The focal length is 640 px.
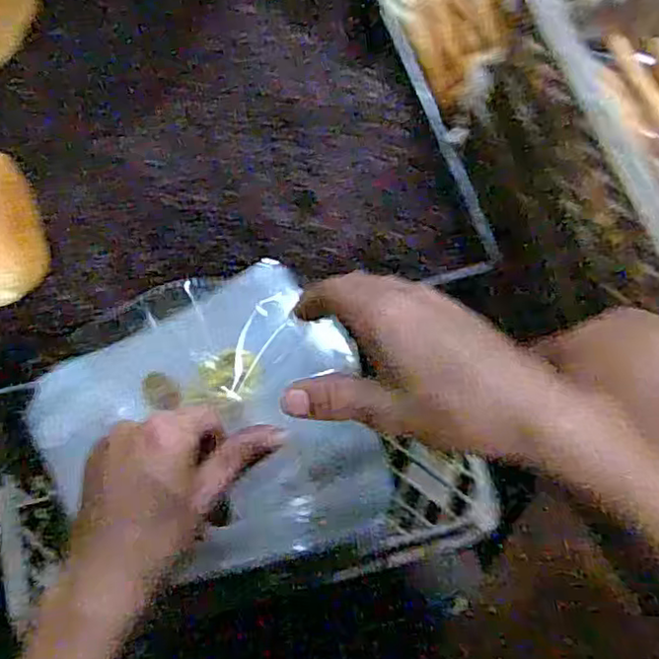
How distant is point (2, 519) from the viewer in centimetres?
51.1

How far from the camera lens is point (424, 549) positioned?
0.56m

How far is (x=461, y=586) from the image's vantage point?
55.2 cm

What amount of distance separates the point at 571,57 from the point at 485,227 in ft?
0.47

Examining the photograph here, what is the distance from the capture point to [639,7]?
581mm

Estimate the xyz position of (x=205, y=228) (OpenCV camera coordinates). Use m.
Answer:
(-0.116, -0.091, 0.560)

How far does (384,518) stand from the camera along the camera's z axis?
55.7cm

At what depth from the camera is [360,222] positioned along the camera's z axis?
0.57m

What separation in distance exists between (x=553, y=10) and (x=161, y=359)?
15.61 inches

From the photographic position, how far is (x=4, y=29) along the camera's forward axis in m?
0.55

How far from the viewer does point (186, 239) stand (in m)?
0.56

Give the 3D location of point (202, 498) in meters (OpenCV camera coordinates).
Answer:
(-0.071, 0.089, 0.342)

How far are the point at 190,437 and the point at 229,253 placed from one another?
0.25 metres

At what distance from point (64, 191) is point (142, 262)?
10.0 cm

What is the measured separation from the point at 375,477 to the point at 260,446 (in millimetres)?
216

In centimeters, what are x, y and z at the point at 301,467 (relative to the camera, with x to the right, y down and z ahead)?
(-3.0, 11.2, 54.5)

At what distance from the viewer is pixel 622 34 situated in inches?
23.14

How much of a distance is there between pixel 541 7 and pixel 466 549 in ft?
1.39
